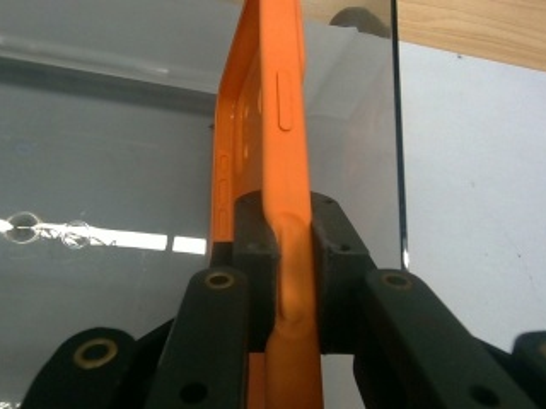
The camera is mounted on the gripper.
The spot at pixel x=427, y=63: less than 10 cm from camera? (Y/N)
N.

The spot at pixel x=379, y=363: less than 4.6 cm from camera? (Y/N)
N.

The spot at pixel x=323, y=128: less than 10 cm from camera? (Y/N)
N.

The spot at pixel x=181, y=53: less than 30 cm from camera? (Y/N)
Y.

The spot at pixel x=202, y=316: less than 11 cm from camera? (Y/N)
Y.

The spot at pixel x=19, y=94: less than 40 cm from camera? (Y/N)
Y.

